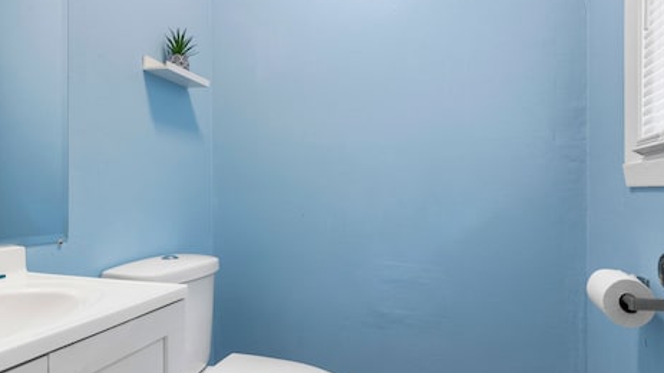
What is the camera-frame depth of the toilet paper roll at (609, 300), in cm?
92.4
